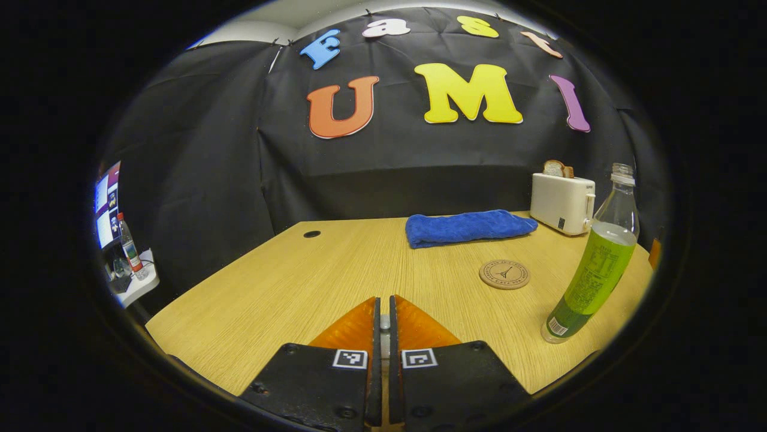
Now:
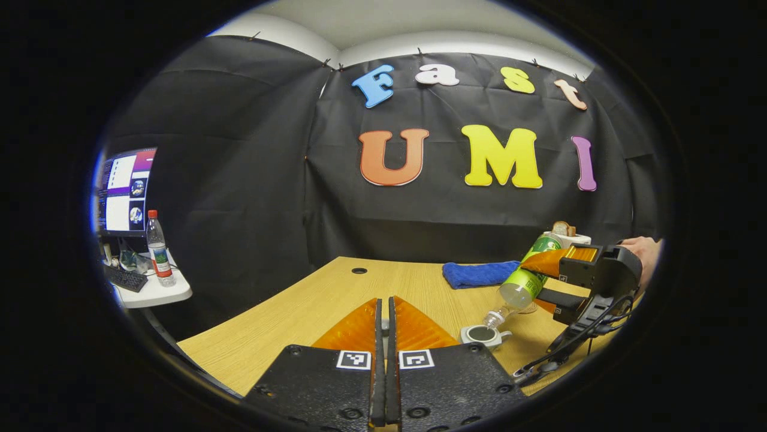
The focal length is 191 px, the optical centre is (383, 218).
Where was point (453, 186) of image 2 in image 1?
[412, 127]
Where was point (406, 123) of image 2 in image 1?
[354, 75]
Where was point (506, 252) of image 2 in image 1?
[488, 199]
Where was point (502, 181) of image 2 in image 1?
[471, 116]
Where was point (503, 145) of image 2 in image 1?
[467, 80]
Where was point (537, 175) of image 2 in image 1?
[515, 109]
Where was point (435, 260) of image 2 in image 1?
[404, 213]
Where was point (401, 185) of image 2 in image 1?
[352, 133]
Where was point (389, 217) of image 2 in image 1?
[344, 172]
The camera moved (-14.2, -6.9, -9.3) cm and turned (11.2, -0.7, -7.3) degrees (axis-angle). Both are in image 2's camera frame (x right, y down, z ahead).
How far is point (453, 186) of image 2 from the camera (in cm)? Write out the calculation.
In image 1: (412, 127)
Lens distortion: too large to triangulate
Depth ~ 71.5 cm
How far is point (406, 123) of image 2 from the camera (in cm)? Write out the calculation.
In image 1: (354, 75)
Lens distortion: too large to triangulate
Depth ~ 79.5 cm
